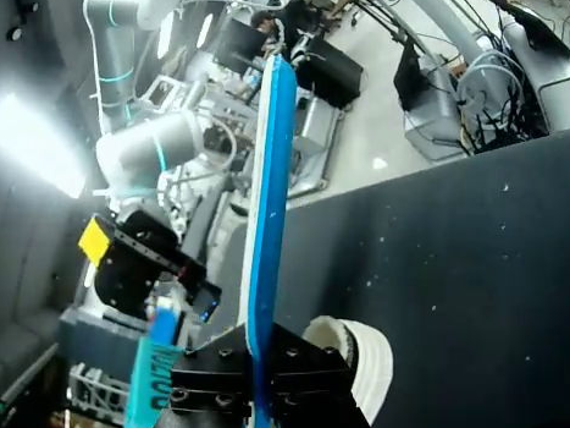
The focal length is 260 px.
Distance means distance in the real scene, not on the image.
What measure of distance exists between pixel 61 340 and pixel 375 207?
2085 millimetres

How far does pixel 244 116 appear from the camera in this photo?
213.9 cm

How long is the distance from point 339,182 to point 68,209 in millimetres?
4532

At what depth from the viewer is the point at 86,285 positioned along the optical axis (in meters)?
4.149

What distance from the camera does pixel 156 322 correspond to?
1.270 meters

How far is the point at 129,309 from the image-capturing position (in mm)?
236

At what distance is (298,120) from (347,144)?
1.488ft

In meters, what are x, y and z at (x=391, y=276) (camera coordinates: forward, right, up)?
(0.204, 0.092, -0.052)

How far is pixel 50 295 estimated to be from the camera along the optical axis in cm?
331.0

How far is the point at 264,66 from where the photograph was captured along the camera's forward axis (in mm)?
2000

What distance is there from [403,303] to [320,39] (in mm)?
2294

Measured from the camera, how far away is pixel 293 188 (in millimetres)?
2224

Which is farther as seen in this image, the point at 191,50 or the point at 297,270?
the point at 191,50

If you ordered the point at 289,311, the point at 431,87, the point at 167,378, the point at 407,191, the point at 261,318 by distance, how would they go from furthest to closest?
the point at 431,87, the point at 167,378, the point at 289,311, the point at 407,191, the point at 261,318

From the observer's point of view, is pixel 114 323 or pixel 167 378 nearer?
pixel 167 378

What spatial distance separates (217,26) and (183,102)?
3.971 meters

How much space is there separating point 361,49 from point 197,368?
289.7cm

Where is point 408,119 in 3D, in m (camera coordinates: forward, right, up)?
(0.865, 0.477, 0.367)

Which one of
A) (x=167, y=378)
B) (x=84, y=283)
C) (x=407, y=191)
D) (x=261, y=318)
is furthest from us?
(x=84, y=283)

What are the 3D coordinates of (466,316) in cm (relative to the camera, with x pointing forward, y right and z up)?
(12.8, 12.1, -6.2)

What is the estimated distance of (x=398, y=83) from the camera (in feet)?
2.452

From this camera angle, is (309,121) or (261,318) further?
(309,121)

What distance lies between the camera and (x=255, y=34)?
5.587 ft
